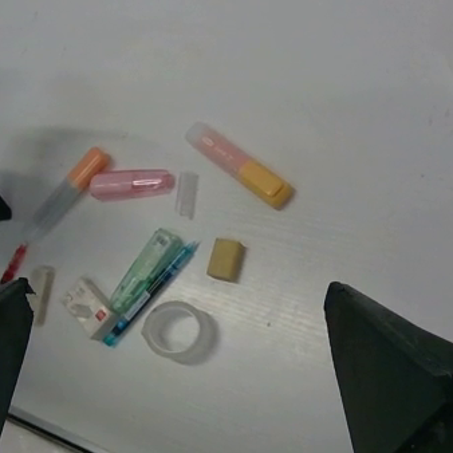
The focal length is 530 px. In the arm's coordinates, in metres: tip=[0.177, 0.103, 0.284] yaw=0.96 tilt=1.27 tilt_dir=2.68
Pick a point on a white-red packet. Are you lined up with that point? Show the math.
White-red packet: pixel (85, 306)
Going straight down, the gripper lands at: (345, 375)
Error right in the image ≈ -0.220 m
Error up in the image ≈ 0.065 m
Image right, in the arm's axes = (cos(yaw), sin(yaw)) = (cos(0.96), sin(0.96)) = (0.574, 0.819)
Image up, in the arm's axes = (-sin(yaw), cos(yaw)) = (-0.819, 0.574)
Move = error right × image right + error up × image up = -0.220 × (0.574, 0.819) + 0.065 × (-0.819, 0.574) = (-0.180, -0.143) m
New position = tip + move = (0.177, 0.103) + (-0.180, -0.143) = (-0.003, -0.040) m
Length of the move = √((-0.180)² + (-0.143)²) = 0.230 m
Lined up (within 0.02 m)? 0.230 ≥ 0.02, so no
